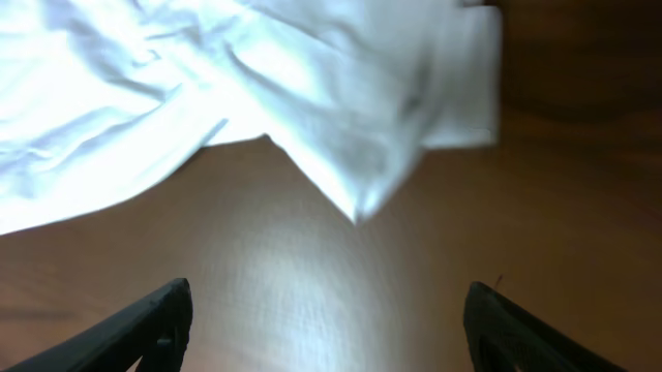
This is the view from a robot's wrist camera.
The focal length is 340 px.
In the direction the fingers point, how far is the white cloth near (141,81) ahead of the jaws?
15.5 centimetres.
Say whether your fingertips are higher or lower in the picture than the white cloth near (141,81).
Lower.
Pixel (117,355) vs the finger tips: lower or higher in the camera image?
Lower.
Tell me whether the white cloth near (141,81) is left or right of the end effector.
Left.
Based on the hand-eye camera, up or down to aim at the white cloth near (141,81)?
Up.
